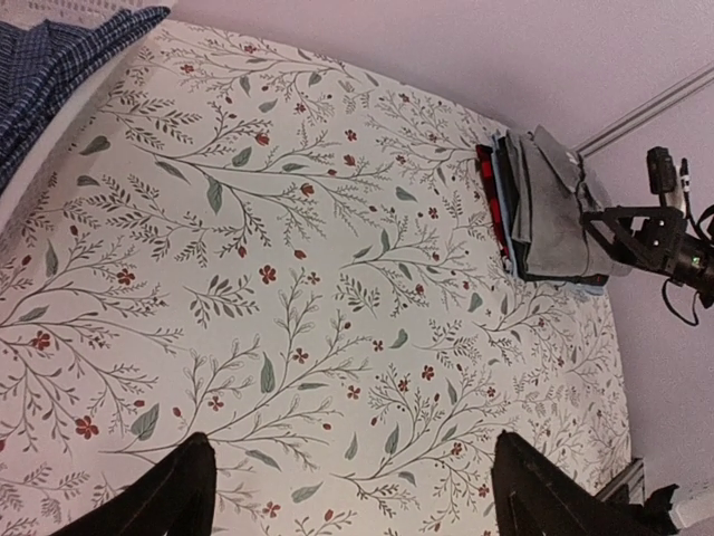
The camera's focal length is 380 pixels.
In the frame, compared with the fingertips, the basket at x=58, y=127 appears higher.
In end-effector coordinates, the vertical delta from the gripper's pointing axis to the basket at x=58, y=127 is 9 cm up.
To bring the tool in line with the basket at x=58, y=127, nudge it left.
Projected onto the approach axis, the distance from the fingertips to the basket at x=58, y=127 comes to 14 cm.
